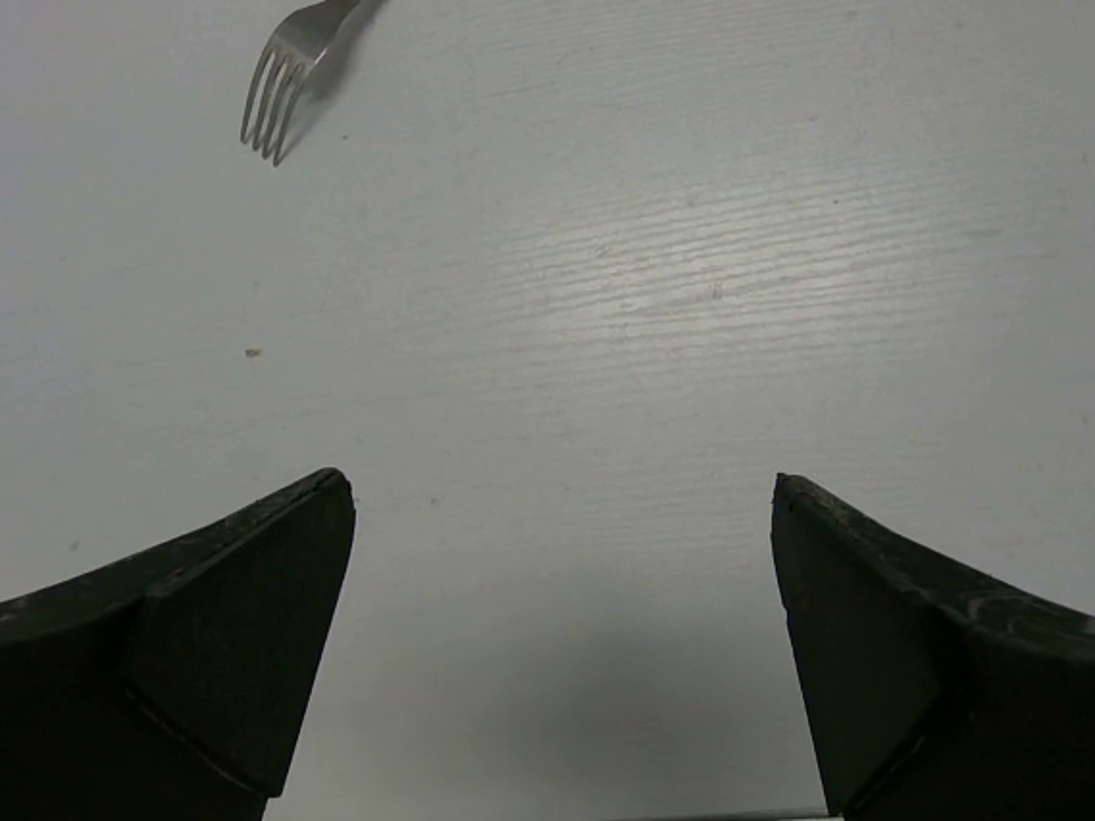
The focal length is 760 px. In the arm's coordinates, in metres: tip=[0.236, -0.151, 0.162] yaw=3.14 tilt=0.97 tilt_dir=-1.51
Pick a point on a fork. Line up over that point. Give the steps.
Fork: at (303, 39)
Spot straight below the gripper: (614, 477)
Error right in the picture ≈ -0.128 m
Error up in the picture ≈ 0.181 m
Picture right, in the arm's axes = (cos(yaw), sin(yaw)) = (cos(3.14), sin(3.14)) = (-1.000, 0.002)
Picture up, in the arm's axes = (-sin(yaw), cos(yaw)) = (-0.002, -1.000)
Move = error right · picture right + error up · picture up = -0.128 · (-1.000, 0.002) + 0.181 · (-0.002, -1.000) = (0.128, -0.181) m
Target = tip + move = (0.236, -0.151) + (0.128, -0.181) = (0.364, -0.332) m
Distance to move = √(0.128² + (-0.181)²) = 0.222 m
Lined up before moving (within 0.02 m)? 0.222 ≥ 0.02, so no
